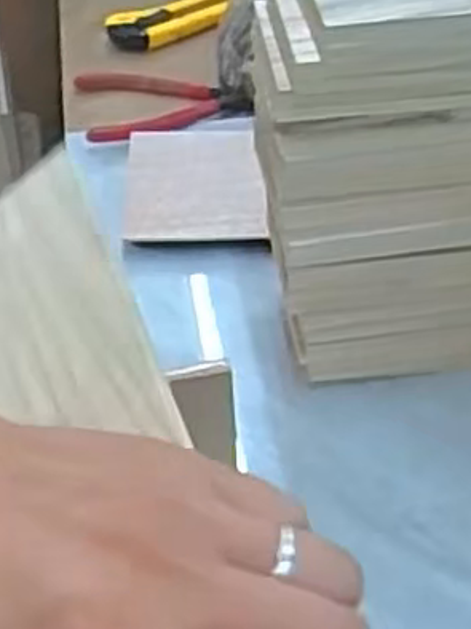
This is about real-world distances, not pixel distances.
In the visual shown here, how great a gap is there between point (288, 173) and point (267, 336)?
16.0cm

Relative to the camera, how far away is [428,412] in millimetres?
557

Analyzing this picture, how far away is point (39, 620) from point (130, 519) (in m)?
0.029

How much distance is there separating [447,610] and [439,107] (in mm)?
235

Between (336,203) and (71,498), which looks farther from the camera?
(336,203)

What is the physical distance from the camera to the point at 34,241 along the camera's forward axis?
1.162 ft

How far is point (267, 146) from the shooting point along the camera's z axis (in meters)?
0.458

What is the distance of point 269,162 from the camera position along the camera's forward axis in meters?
0.462

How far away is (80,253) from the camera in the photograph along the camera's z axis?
0.338 metres

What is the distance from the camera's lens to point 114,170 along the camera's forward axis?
2.315 ft

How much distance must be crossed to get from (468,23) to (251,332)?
0.800 feet

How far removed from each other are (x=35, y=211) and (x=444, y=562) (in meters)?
0.269

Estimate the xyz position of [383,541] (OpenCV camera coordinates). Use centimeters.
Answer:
(7.4, 11.3, 50.5)

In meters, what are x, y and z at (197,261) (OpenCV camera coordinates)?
(-0.023, -0.033, 0.640)

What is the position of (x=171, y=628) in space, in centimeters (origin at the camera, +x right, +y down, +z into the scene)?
(-1.3, 6.4, 20.9)

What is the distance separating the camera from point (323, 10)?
0.416 meters

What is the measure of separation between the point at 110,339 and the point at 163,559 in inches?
4.15

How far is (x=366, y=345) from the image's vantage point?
21.73 inches

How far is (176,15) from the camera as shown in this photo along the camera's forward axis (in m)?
0.812
